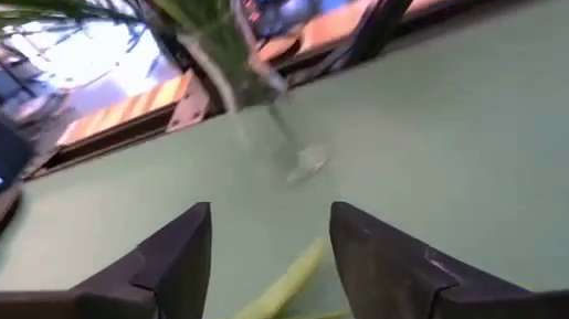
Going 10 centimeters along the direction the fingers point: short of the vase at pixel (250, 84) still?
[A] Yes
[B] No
[A]
